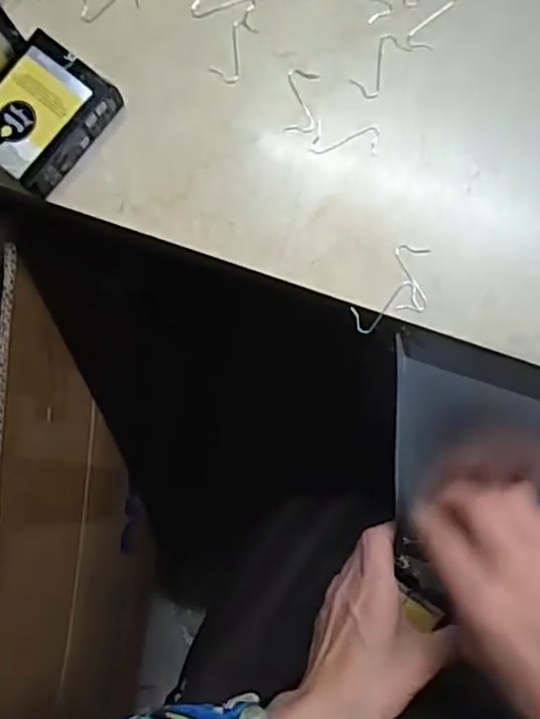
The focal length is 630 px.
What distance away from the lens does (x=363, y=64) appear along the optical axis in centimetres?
35.0

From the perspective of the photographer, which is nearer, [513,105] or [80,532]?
[513,105]

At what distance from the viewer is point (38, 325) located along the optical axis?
1.421ft

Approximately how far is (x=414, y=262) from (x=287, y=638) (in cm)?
30.9

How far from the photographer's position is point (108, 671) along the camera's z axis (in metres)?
0.61

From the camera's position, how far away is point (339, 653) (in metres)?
0.36

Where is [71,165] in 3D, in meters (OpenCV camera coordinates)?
(-0.108, -0.104, 0.358)

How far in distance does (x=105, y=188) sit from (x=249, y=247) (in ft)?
0.29

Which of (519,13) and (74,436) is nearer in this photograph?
(519,13)

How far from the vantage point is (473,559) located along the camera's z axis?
1.050 feet

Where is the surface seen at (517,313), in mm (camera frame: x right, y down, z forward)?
(124, -21, 315)

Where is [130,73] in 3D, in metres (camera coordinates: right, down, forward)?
(-0.077, -0.157, 0.368)

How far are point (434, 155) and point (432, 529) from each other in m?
0.20

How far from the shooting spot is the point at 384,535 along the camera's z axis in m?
0.39

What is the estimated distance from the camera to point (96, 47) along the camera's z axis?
37.1cm

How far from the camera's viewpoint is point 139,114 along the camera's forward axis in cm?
36.4

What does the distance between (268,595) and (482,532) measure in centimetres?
22.4

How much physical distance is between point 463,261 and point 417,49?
118 mm

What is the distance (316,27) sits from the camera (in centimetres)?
35.7

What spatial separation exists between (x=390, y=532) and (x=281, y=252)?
18.7cm
